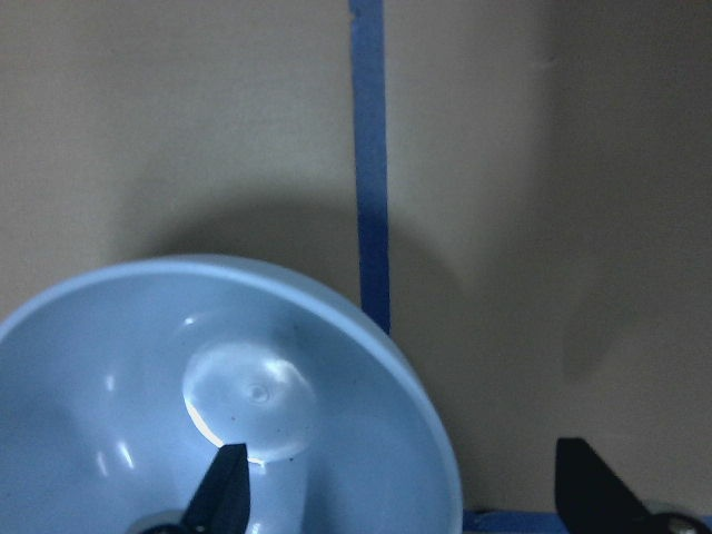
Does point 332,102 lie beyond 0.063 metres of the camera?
yes
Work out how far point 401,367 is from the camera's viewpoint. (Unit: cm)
15.9 centimetres
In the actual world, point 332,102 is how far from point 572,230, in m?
0.086 metres
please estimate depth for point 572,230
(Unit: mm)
164 millimetres
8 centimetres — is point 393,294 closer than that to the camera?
no
